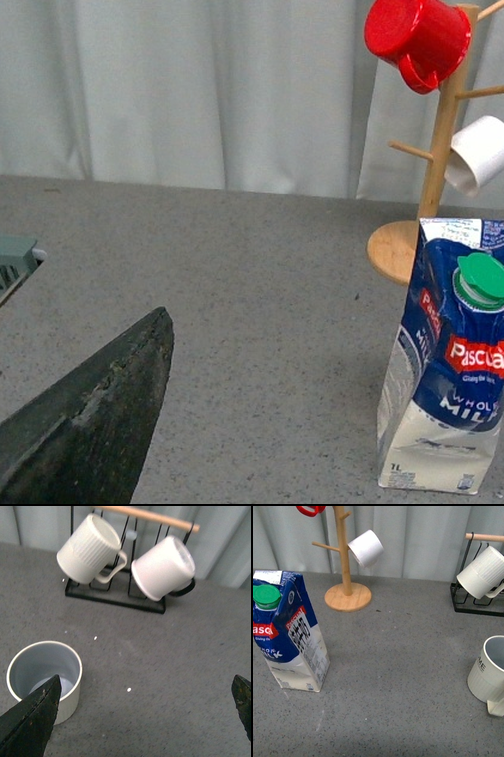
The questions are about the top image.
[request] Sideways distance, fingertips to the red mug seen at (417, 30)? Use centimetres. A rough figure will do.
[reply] Something like 7 cm right.
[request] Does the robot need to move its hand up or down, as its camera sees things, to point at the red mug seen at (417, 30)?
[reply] Move the hand up.
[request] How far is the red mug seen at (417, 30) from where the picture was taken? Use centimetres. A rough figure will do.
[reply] Around 39 cm.
